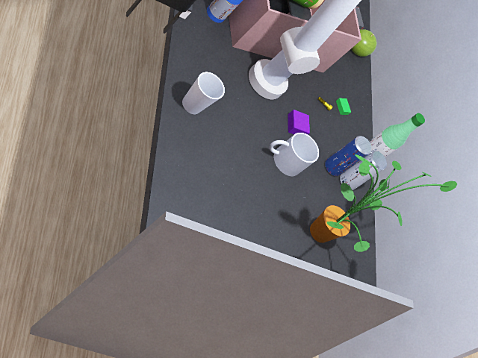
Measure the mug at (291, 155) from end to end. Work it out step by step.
Actual size ≈ 11.5 cm
Edges: (275, 162), (317, 145)
Size in pixels = √((317 - 275)² + (162 - 145)²) = 45 px
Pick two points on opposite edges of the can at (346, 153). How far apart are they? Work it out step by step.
Actual size ≈ 5.1 cm
Edges: (342, 148), (354, 164)
Size in pixels = √((354 - 342)² + (164 - 148)²) = 20 px
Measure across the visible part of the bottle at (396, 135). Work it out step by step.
Actual size ≈ 5.6 cm
Edges: (390, 126), (403, 143)
Size in pixels = √((403 - 390)² + (143 - 126)²) = 21 px
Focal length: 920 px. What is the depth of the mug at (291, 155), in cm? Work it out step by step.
Distance = focal length × actual size / size in pixels = 920 × 11.5 / 45 = 235.1 cm
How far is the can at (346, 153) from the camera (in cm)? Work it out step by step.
Distance = focal length × actual size / size in pixels = 920 × 5.1 / 20 = 234.6 cm
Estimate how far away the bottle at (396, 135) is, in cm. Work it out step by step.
Distance = focal length × actual size / size in pixels = 920 × 5.6 / 21 = 245.3 cm
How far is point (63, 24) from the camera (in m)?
2.983
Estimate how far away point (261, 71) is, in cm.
238.0
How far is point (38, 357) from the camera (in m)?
2.430
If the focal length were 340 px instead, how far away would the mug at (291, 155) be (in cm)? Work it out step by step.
Distance = focal length × actual size / size in pixels = 340 × 11.5 / 45 = 86.9 cm
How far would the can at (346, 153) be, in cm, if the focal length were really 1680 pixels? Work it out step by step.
Distance = focal length × actual size / size in pixels = 1680 × 5.1 / 20 = 428.4 cm
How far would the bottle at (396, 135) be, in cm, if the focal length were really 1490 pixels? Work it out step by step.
Distance = focal length × actual size / size in pixels = 1490 × 5.6 / 21 = 397.3 cm
